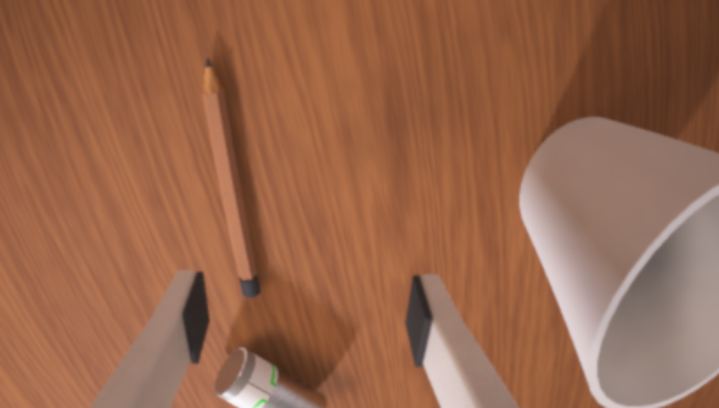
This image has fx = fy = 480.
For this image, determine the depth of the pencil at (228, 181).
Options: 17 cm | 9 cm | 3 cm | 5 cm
17 cm
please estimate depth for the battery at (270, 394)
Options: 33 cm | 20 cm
20 cm
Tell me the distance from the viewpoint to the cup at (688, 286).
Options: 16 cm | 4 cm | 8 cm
16 cm
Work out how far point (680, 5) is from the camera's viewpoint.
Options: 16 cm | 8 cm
16 cm
